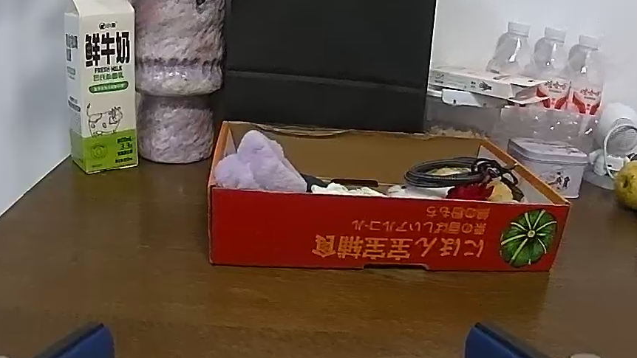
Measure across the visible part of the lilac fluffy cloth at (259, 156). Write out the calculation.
Actual span ≈ 4.7 cm
Opposite edges: (258, 190), (261, 132)
Span in the image = sqrt((261 - 258)^2 + (190 - 132)^2) = 58 px
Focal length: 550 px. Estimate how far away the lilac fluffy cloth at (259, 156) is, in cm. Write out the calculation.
Depth = focal length * actual span / span in the image = 550 * 4.7 / 58 = 44.6 cm
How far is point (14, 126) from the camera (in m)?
0.805
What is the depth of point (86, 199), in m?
0.577
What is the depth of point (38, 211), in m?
0.540
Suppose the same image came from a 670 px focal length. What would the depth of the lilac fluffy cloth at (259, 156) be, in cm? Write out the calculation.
Depth = focal length * actual span / span in the image = 670 * 4.7 / 58 = 54.3 cm
